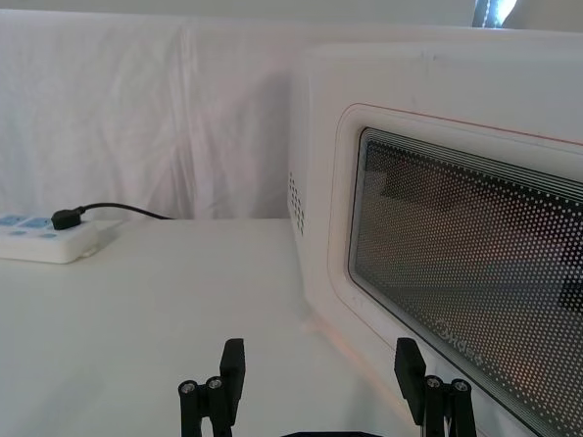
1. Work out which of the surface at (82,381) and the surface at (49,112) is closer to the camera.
The surface at (82,381)
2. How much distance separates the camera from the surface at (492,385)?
~207 millimetres
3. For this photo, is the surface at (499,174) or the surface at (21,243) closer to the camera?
The surface at (499,174)
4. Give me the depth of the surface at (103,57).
~591 millimetres
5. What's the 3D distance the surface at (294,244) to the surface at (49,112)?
~438 millimetres
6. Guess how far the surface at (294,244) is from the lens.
~548 millimetres
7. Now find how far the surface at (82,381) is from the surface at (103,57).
~486 millimetres
